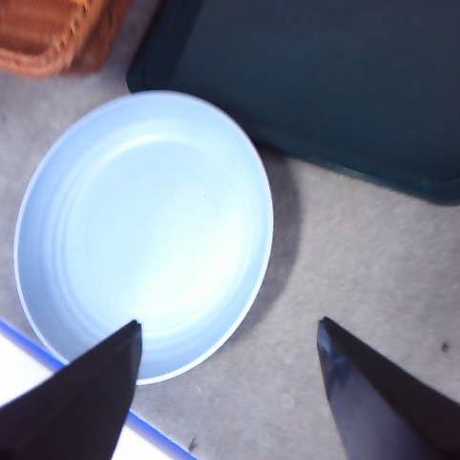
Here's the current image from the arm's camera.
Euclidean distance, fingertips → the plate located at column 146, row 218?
about 20.8 cm

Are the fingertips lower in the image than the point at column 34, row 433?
no

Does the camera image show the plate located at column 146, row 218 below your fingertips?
no

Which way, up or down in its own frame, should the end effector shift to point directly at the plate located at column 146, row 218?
down

